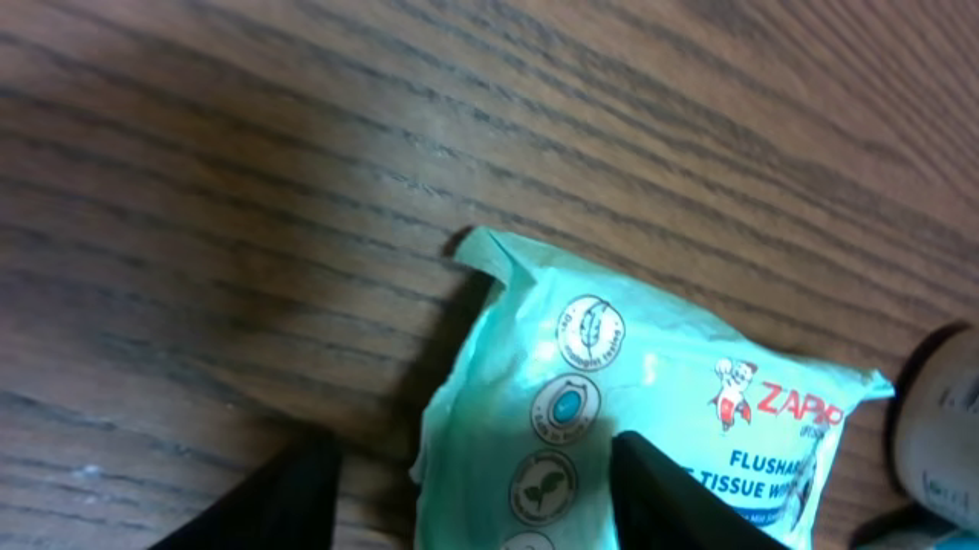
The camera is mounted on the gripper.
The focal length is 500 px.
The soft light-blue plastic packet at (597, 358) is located 1.1 inches from the end effector's fingertips.
